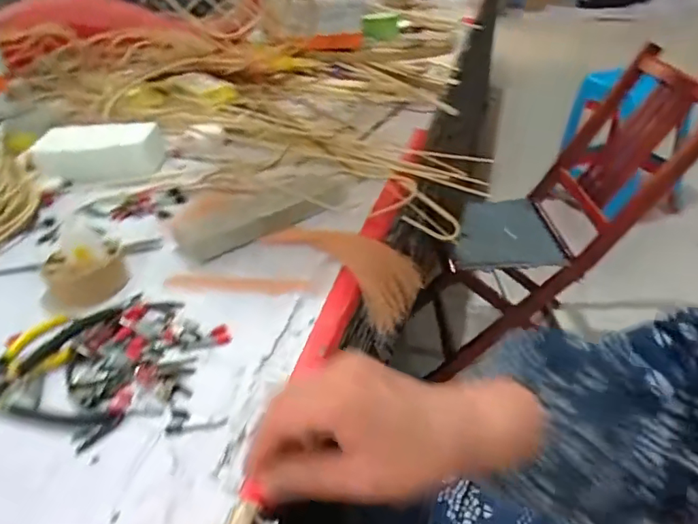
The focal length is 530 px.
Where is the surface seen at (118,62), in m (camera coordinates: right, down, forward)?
(-0.515, -0.445, 1.181)

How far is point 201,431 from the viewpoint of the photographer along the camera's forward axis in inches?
16.23

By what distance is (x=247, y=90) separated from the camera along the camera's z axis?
108.4 centimetres

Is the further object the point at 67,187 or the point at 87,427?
the point at 67,187

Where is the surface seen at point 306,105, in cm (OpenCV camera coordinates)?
(-8.6, -31.4, 106.2)

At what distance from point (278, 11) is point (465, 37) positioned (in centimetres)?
63.5

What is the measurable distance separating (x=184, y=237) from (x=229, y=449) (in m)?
0.34

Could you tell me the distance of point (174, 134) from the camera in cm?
93.1

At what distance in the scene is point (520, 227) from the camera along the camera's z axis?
1.31 meters

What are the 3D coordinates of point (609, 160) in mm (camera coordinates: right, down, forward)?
(704, -273, 1427)

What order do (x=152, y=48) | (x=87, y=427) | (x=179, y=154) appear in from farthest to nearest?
(x=152, y=48) → (x=179, y=154) → (x=87, y=427)

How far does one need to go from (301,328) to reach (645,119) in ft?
3.74

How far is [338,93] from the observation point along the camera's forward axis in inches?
43.36

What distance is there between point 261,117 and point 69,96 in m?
0.42

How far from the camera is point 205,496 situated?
0.36m

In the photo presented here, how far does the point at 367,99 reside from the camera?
104.6cm

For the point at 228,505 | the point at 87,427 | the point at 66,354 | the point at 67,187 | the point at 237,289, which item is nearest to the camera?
the point at 228,505

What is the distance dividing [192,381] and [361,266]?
217 mm

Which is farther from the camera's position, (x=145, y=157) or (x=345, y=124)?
(x=345, y=124)

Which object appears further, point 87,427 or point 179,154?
point 179,154

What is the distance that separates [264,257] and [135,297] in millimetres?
147

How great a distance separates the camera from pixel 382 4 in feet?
6.44

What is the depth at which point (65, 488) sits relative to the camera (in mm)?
380
